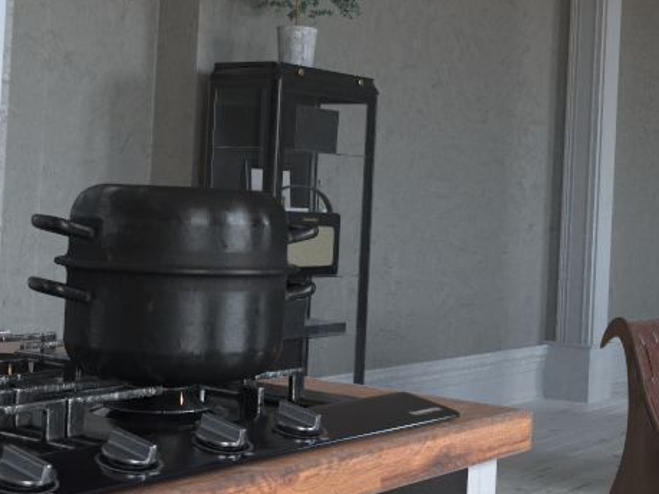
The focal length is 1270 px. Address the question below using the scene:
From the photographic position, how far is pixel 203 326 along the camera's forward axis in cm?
94

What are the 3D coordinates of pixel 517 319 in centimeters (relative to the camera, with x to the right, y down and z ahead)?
(100, 38, 670)

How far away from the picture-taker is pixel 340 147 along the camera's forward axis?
438cm

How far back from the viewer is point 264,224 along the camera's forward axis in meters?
0.97

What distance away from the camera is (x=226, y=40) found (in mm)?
4501

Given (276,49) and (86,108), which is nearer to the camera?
(86,108)

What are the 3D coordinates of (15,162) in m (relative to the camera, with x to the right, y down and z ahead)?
(-0.98, -0.27, 4.07)

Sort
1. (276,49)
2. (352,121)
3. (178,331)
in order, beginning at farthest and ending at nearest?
1. (276,49)
2. (352,121)
3. (178,331)

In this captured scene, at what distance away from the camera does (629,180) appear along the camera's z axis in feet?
25.4

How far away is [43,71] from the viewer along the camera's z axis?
13.6ft

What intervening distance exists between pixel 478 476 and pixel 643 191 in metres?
7.11

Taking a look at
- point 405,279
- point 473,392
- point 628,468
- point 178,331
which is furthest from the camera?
point 473,392

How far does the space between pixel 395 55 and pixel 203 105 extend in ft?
4.88

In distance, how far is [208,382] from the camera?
965mm

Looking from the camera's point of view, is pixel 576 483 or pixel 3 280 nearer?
pixel 3 280

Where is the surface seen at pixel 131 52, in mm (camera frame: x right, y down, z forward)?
(-681, -673, 4425)

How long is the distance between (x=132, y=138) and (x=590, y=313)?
3220 mm

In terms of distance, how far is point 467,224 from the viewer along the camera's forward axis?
6.25 m

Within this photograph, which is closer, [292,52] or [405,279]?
[292,52]

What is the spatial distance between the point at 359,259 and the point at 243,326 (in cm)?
355

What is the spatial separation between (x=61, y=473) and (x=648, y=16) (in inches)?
298

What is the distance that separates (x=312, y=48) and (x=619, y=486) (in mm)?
1767

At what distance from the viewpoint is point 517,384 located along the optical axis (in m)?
6.71
